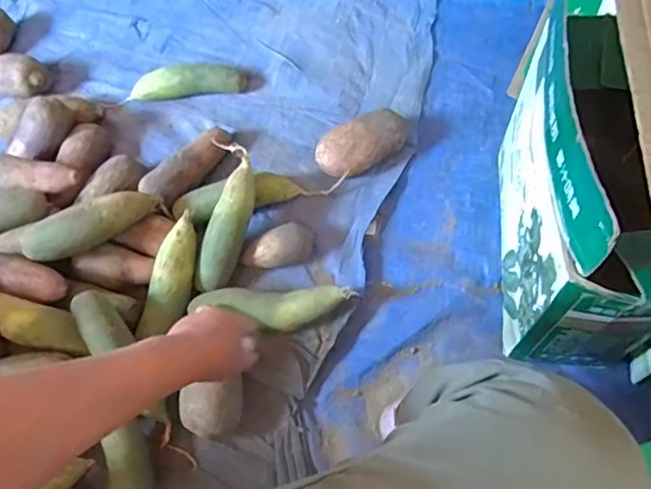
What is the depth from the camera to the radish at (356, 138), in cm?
87.9
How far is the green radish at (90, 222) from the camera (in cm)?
78.4
